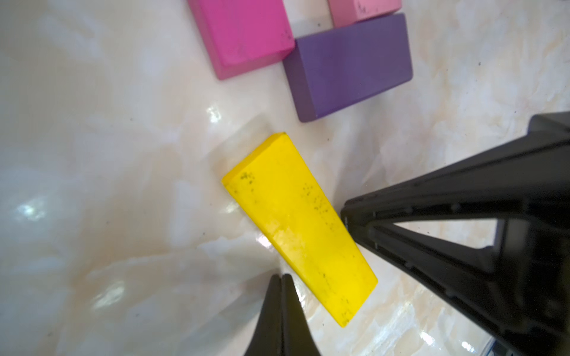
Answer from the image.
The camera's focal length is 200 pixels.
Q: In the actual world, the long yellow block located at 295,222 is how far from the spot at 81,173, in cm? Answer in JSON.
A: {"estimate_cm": 7.4}
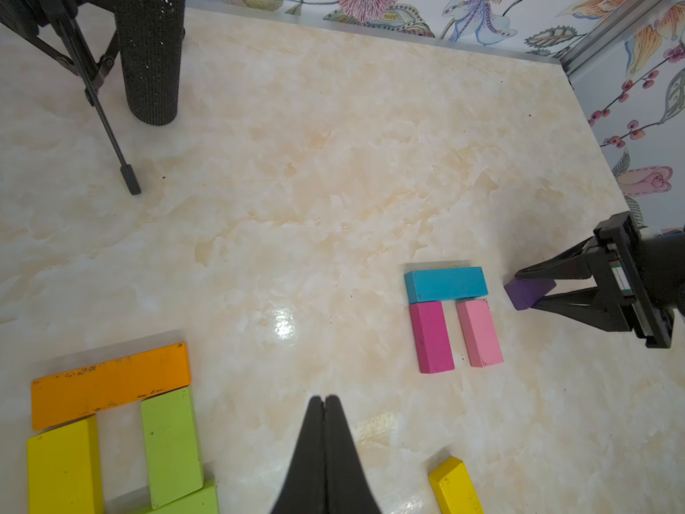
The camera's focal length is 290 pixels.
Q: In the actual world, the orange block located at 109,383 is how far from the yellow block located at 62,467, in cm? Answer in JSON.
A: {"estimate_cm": 4.5}
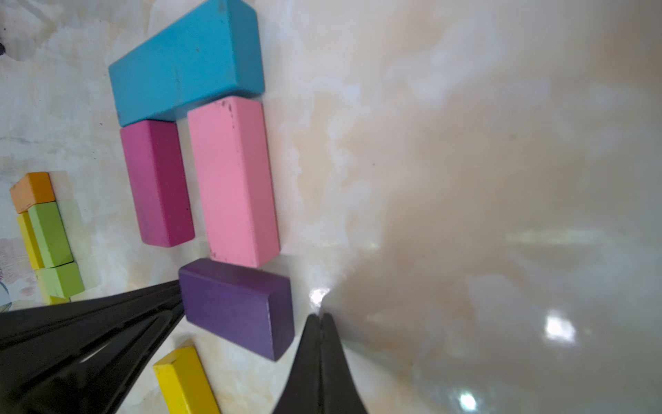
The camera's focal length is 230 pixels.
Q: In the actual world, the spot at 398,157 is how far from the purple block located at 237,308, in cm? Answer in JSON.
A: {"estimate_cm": 8.3}
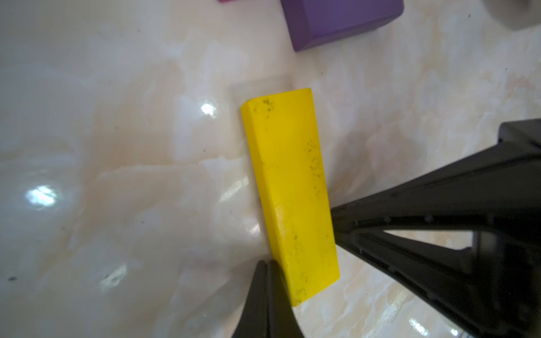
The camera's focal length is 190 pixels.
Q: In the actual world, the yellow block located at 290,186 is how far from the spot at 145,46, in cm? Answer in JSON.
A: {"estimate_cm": 7.5}
